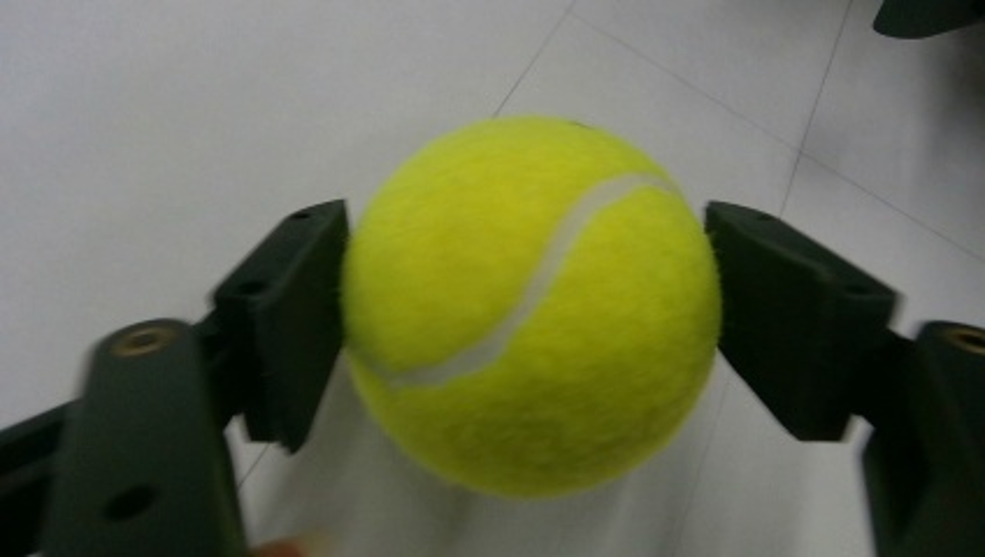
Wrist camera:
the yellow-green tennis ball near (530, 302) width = 6 cm.
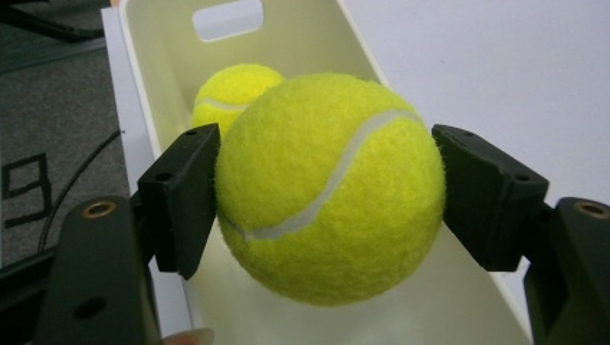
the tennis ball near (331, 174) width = 6 cm.
